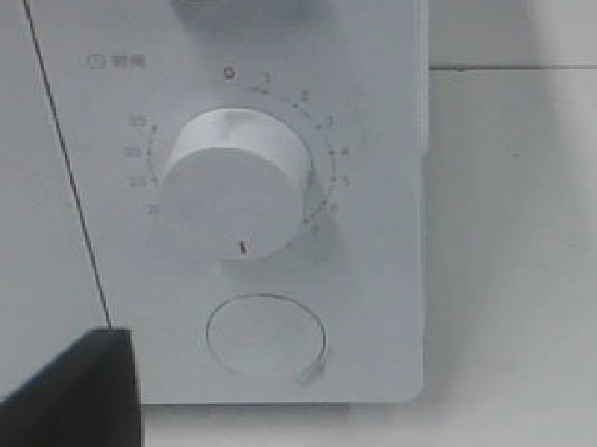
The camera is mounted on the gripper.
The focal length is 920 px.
How far is the round button seen at <262, 336> from where the picture was taken in cm? Round it. Digits only.
Answer: 28
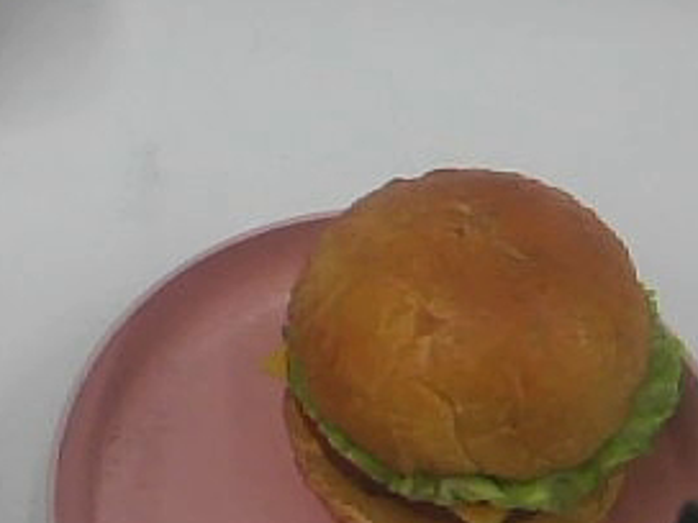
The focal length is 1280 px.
How far is the burger seen at <478, 362> from where the picture was taken in cm? Round it. Digits only.
Answer: 31
